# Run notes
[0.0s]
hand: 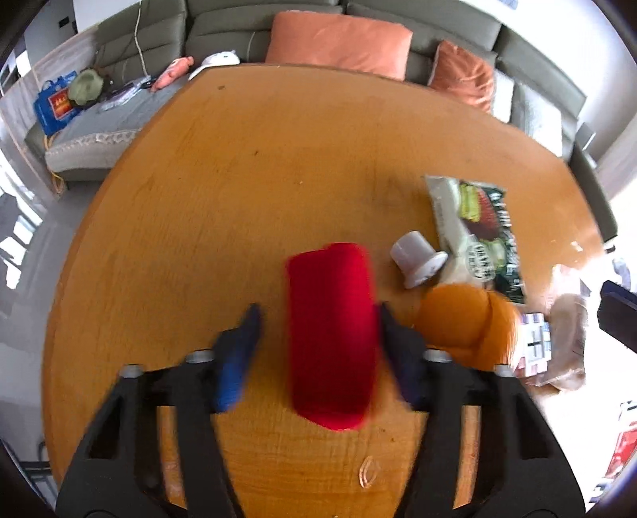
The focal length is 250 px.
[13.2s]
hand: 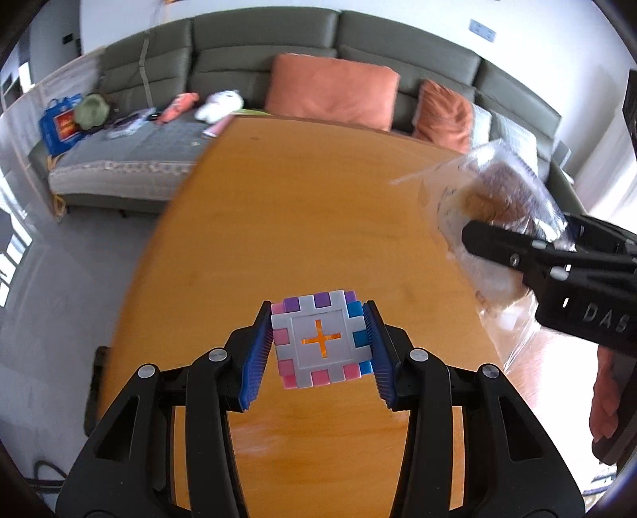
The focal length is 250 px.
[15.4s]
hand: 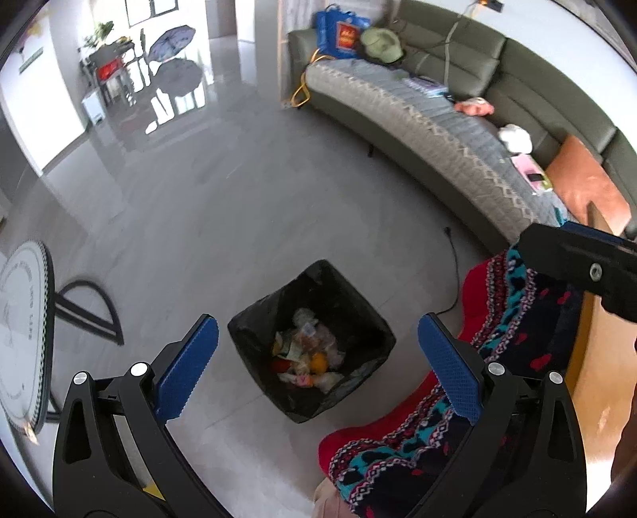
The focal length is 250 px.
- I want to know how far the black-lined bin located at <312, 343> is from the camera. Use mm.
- 706 millimeters
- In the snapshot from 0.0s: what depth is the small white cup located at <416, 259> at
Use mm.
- 131 millimeters
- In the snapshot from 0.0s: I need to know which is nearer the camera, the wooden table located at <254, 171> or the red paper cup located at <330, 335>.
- The red paper cup
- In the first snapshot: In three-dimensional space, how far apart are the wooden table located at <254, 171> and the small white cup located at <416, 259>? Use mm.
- 134 millimeters
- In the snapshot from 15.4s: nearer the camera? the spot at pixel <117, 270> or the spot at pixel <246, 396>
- The spot at pixel <246, 396>
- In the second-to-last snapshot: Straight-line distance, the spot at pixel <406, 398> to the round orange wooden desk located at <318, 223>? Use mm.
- 219 millimeters
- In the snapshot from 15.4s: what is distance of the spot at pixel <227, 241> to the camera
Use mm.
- 944 millimeters
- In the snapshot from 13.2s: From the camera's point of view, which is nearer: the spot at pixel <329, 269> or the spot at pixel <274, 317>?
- The spot at pixel <274, 317>
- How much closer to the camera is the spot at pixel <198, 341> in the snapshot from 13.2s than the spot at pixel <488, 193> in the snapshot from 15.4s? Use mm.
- 517 millimeters
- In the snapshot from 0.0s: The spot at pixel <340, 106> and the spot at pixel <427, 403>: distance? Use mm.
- 272 millimeters
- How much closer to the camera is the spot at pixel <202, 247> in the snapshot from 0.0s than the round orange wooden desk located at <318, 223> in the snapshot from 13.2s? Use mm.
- 117 millimeters
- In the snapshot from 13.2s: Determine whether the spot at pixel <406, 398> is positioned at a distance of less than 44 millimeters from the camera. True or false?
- False
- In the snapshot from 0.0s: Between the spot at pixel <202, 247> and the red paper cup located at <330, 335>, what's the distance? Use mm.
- 109 millimeters
